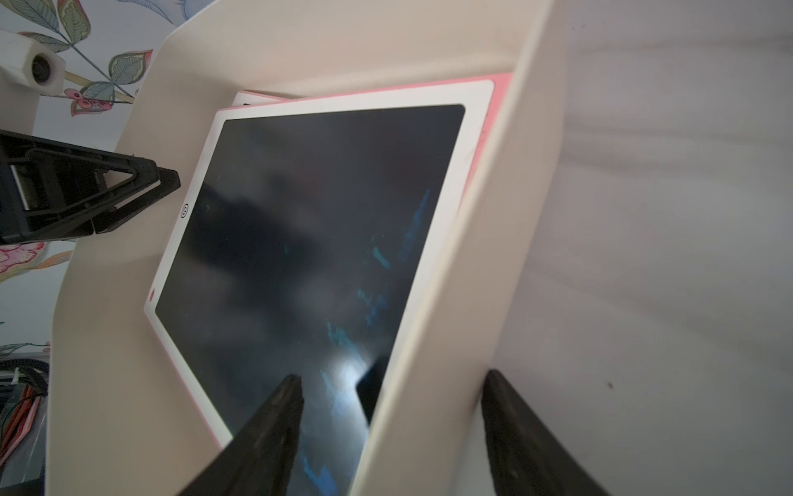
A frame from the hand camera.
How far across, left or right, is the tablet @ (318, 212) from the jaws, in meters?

left by 0.036 m

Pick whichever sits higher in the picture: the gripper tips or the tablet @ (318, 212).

the tablet @ (318, 212)

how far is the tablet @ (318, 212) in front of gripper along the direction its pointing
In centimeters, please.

about 6.8 cm

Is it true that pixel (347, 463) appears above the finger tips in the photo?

no

